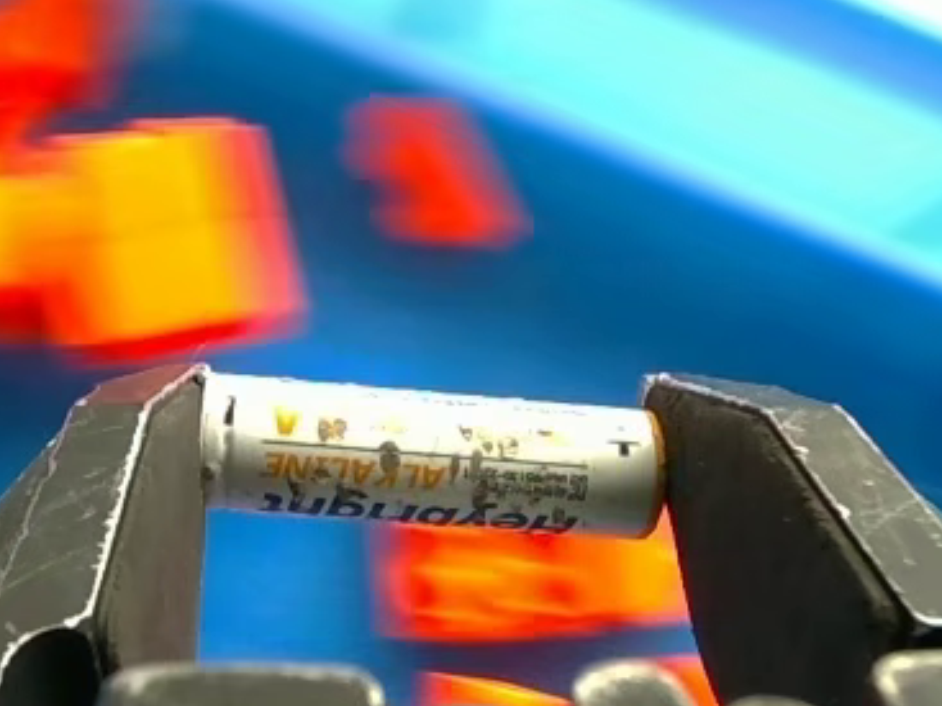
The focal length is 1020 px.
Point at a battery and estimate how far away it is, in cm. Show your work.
Pixel: (429, 458)
Edge pixels: (424, 524), (434, 393)
Apparent span = sqrt((434 - 424)**2 + (524 - 393)**2) = 131 px
True span ~ 1.4 cm
Depth = focal length * true span / apparent span = 1020 * 1.4 / 131 = 10.9 cm
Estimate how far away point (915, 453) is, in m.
0.219
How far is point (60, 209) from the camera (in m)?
0.175
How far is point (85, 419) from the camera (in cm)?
8.3
